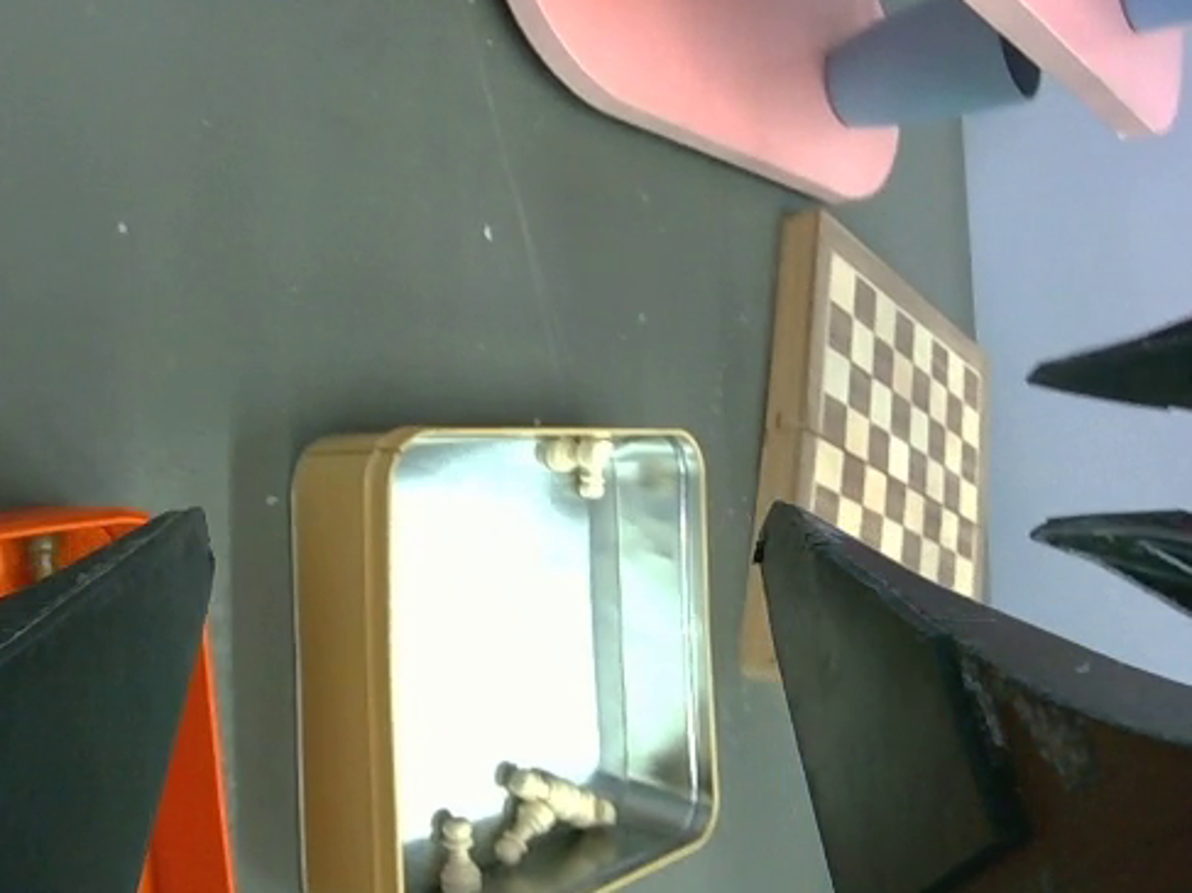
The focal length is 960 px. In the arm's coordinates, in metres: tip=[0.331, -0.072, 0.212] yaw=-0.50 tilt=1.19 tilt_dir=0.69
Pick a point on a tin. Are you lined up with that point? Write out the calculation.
Tin: pixel (336, 705)
Where the gripper would land, going straight down: (54, 554)
Error right in the image ≈ 0.090 m
Error up in the image ≈ -0.051 m
Image right, in the arm's axes = (cos(yaw), sin(yaw)) = (cos(-0.50), sin(-0.50)) = (0.878, -0.479)
Image up, in the arm's axes = (-sin(yaw), cos(yaw)) = (0.479, 0.878)
Move = error right · image right + error up · image up = 0.090 · (0.878, -0.479) + (-0.051) · (0.479, 0.878) = (0.055, -0.088) m
New position = tip + move = (0.331, -0.072) + (0.055, -0.088) = (0.386, -0.160) m
Distance to move = √(0.055² + (-0.088)²) = 0.104 m
Lined up (within 0.02 m)? 0.104 ≥ 0.02, so no
